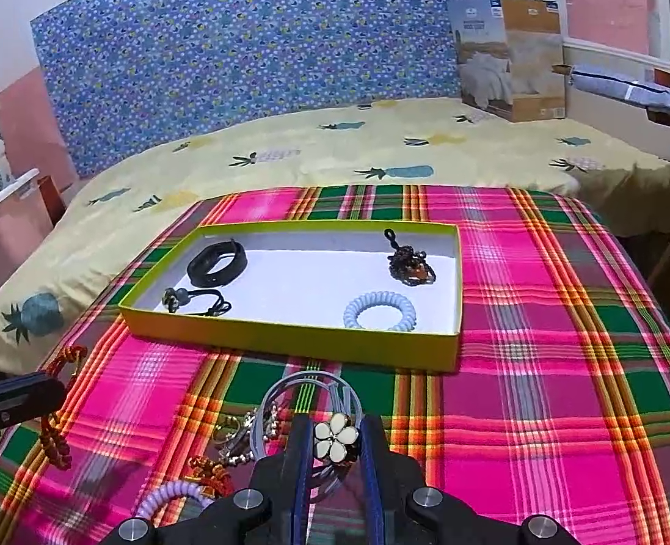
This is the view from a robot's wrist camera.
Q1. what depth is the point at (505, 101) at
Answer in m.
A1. 1.251

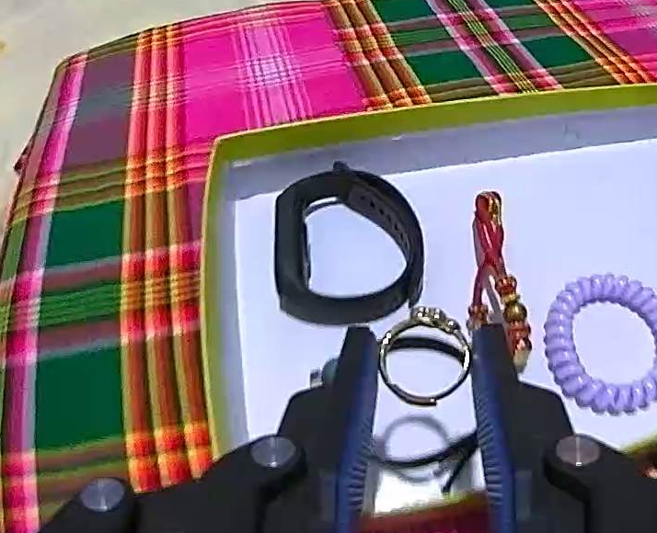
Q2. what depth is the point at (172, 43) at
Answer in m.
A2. 0.328

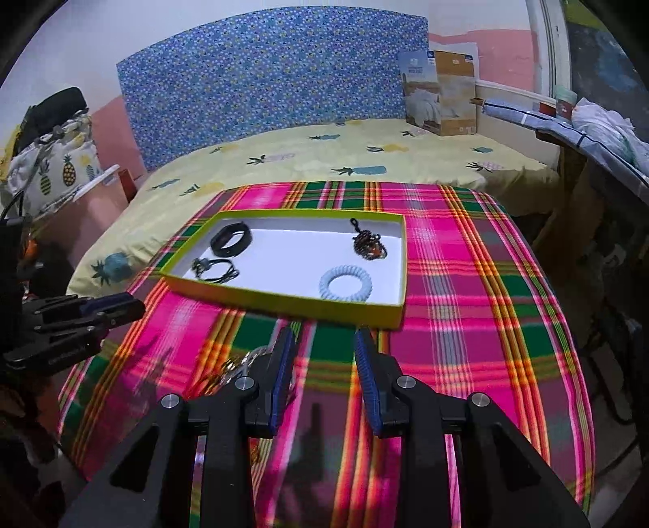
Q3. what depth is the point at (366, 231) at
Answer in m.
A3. 0.292

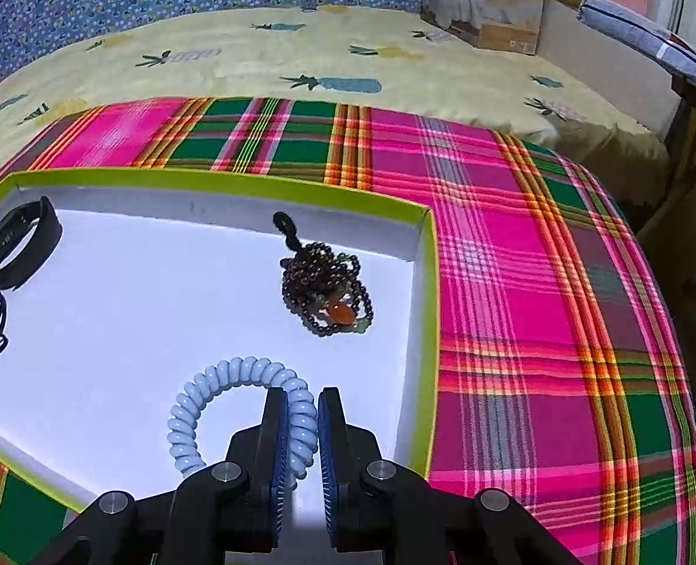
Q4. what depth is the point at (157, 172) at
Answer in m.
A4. 0.167

